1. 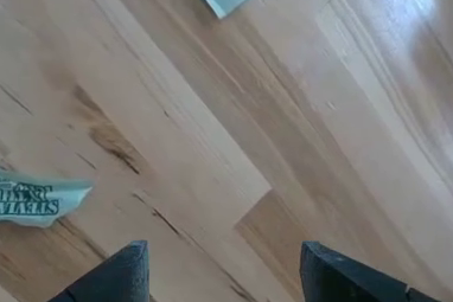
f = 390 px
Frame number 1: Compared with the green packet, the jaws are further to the right in the image.
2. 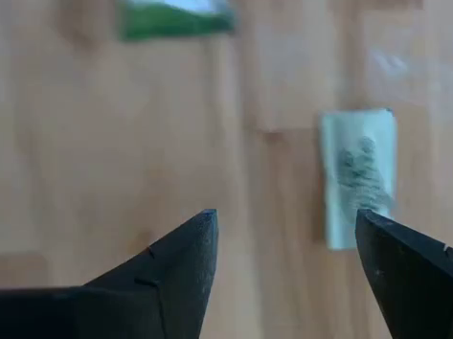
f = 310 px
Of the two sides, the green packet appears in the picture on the left.
